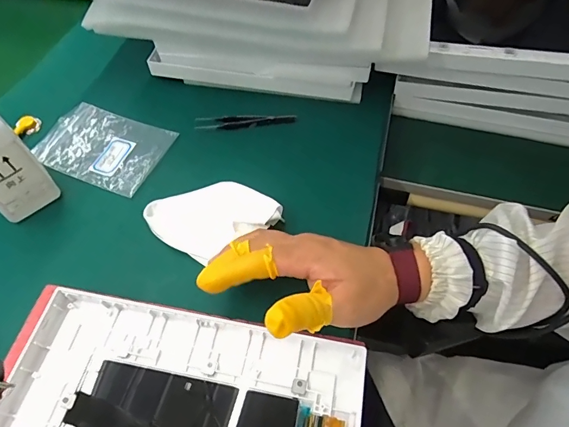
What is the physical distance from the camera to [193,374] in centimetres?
30.3

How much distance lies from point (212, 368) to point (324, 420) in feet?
0.301

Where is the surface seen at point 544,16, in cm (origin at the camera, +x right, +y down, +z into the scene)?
(55.3, -42.0, 84.7)

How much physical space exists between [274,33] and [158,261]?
0.250 meters

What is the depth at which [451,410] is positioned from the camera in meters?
0.450

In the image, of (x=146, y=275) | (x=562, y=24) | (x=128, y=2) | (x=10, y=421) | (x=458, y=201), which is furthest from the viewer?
(x=562, y=24)

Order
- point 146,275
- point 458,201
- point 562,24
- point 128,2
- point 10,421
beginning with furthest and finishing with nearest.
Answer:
point 562,24 > point 458,201 > point 128,2 > point 146,275 > point 10,421

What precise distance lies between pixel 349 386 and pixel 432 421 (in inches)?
8.65

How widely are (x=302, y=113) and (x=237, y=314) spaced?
26.1 centimetres

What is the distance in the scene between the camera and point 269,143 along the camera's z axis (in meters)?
0.467

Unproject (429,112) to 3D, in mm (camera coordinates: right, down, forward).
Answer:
(184, -129, 506)

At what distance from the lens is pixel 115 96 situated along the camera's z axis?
497 mm

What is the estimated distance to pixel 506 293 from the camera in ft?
0.995

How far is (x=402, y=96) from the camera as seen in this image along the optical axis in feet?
1.646

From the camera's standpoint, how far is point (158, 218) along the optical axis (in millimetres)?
379

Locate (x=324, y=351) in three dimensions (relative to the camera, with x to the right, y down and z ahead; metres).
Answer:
(0.032, 0.110, 0.316)

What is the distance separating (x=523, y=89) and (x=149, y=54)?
43.4cm

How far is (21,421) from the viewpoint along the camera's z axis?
0.289 meters

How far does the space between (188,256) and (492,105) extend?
15.43 inches

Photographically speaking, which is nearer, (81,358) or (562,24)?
(81,358)

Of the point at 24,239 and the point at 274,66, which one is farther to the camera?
the point at 274,66

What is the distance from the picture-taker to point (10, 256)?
0.370 m

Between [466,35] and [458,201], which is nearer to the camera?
[458,201]
